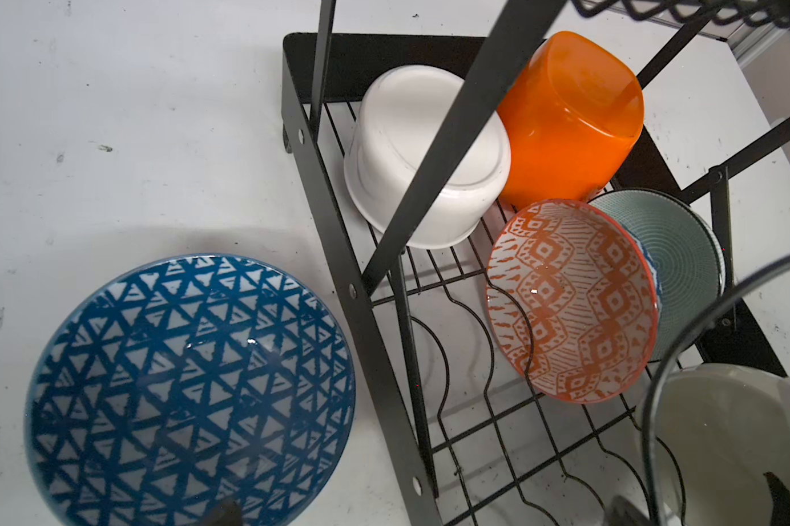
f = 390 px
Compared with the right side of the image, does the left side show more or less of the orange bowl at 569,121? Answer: Less
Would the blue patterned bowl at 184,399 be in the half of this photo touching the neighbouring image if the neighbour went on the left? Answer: Yes
